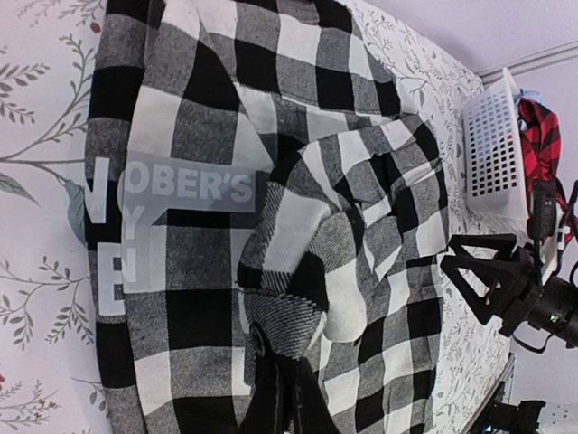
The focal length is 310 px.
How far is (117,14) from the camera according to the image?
14.1 cm

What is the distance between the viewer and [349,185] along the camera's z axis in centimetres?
23.0

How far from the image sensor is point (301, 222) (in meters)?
0.102

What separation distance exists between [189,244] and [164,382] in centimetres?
8.2

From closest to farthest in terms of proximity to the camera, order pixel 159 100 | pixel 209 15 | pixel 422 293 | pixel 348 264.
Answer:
pixel 348 264, pixel 159 100, pixel 209 15, pixel 422 293

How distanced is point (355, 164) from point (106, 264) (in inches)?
7.48

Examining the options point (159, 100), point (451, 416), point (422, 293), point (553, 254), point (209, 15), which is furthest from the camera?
point (451, 416)

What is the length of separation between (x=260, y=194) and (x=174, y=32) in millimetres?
108

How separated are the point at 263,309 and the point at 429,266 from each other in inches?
10.80

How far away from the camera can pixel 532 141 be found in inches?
15.12

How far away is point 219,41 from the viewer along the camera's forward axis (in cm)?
19.0

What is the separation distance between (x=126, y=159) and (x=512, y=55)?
77.9cm

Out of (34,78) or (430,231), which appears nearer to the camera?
(34,78)

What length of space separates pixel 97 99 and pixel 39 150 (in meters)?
0.044

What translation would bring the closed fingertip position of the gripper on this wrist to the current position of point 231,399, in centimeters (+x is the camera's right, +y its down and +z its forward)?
(-3.4, 6.4, 7.3)

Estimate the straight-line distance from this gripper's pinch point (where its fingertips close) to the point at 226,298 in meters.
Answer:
0.083

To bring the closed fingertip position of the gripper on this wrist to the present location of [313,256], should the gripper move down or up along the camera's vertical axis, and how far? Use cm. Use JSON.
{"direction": "up", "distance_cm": 3.8}

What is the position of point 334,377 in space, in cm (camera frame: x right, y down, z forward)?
(4.1, 13.8, 23.1)

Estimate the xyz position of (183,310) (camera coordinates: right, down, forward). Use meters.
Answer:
(-0.056, 0.053, 0.156)

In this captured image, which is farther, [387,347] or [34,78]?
[387,347]

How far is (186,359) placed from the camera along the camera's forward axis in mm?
157

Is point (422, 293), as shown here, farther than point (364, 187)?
Yes

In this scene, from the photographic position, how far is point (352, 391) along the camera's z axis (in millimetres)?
241

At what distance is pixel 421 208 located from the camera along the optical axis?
0.280 metres

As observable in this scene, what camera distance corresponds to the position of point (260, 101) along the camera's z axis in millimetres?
207

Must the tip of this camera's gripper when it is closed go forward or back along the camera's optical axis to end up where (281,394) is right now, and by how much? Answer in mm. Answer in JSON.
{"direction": "back", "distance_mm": 22}

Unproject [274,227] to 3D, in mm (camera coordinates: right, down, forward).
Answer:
(-4, 5, 105)
